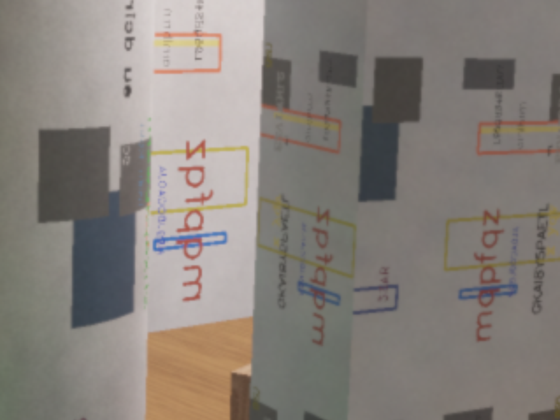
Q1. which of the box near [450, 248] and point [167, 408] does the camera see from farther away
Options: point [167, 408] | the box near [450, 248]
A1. point [167, 408]

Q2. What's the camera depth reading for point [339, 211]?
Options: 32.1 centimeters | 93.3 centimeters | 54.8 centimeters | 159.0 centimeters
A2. 32.1 centimeters

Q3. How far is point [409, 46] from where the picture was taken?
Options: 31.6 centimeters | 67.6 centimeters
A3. 31.6 centimeters

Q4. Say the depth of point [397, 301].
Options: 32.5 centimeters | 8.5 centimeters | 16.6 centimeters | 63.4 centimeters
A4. 32.5 centimeters

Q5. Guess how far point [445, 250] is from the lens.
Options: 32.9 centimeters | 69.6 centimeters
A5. 32.9 centimeters

